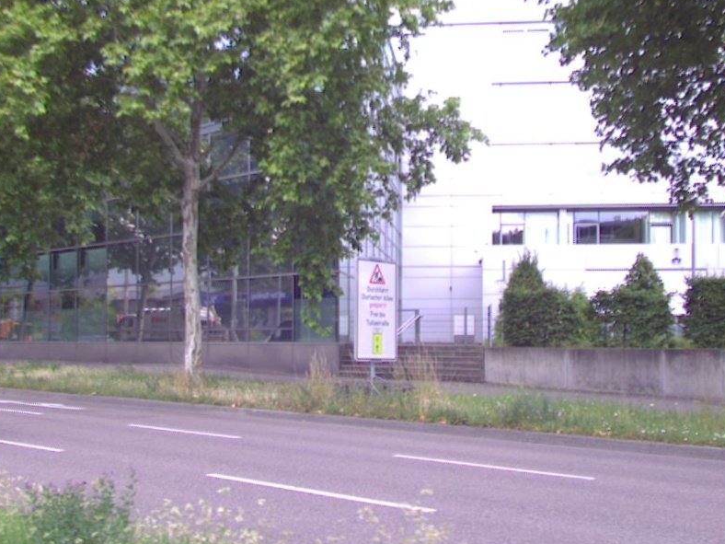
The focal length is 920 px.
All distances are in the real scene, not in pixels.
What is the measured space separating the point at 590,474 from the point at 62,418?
12.0 metres

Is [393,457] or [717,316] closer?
[393,457]

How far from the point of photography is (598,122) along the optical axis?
54.1 meters

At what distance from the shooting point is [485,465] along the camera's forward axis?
11.5 metres

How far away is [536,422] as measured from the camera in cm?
1401

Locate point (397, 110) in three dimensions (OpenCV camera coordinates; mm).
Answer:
(666, -2961, 17564)

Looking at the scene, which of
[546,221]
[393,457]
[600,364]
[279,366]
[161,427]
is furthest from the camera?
[546,221]

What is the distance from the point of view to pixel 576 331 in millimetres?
25904

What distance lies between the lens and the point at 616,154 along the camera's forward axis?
54369mm

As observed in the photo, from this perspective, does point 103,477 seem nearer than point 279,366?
Yes

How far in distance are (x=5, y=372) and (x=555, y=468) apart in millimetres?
6428

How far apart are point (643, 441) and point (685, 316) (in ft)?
39.2

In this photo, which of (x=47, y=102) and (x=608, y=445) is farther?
(x=47, y=102)

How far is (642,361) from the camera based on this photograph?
24182 millimetres

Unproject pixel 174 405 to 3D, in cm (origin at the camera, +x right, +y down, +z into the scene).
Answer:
(-414, 287, 2029)

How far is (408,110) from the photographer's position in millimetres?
17705

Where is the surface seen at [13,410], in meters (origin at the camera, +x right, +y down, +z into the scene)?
(-3.74, 1.45, 9.91)

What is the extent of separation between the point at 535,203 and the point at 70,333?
3214cm

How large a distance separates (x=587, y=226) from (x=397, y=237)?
3701 cm

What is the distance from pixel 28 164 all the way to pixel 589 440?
14.7 m

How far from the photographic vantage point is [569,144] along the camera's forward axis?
178 feet

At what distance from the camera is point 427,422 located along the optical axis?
1557cm

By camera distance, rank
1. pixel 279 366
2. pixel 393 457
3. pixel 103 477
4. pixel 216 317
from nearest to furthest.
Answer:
pixel 103 477 → pixel 393 457 → pixel 279 366 → pixel 216 317
